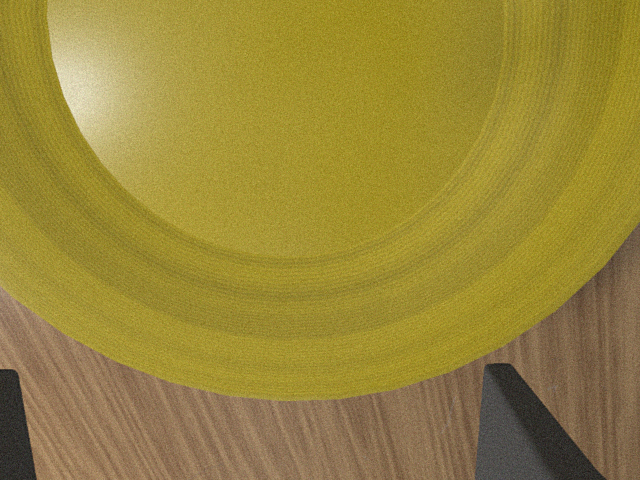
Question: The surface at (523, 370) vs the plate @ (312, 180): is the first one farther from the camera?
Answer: yes

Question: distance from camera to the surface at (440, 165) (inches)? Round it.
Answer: roughly 8 in

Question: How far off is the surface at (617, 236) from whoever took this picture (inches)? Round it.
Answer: roughly 7 in

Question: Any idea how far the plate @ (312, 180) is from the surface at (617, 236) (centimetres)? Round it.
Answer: roughly 10 cm

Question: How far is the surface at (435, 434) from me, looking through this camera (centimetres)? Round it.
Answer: roughly 27 cm

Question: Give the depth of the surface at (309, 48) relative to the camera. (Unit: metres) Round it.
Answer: roughly 0.19 m

